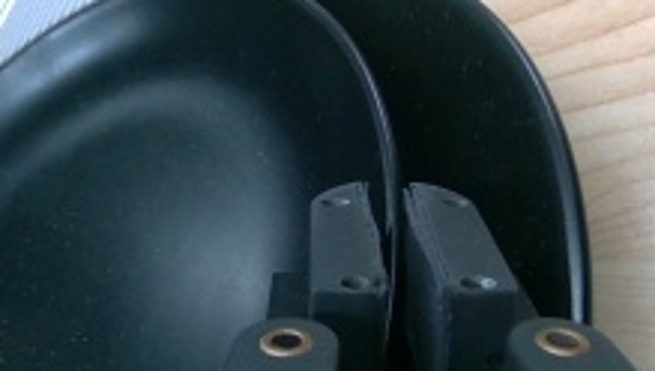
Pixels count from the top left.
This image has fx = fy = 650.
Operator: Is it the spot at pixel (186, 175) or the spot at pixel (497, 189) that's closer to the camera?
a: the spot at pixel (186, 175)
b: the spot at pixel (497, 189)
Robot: b
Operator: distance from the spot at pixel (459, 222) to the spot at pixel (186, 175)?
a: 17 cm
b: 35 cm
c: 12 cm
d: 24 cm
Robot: c
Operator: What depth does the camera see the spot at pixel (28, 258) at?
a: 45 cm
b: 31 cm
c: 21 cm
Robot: c
